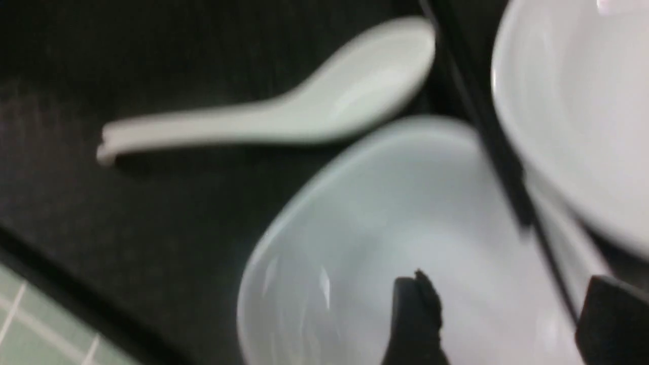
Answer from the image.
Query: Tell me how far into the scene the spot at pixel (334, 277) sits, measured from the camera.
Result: roughly 197 millimetres
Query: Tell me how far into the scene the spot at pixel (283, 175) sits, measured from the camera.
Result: roughly 214 millimetres
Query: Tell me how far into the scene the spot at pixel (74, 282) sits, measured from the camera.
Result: roughly 225 millimetres
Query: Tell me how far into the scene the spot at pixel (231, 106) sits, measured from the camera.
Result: roughly 223 millimetres
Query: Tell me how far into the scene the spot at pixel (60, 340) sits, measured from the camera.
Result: roughly 224 millimetres
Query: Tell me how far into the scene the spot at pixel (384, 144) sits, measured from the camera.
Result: roughly 185 millimetres
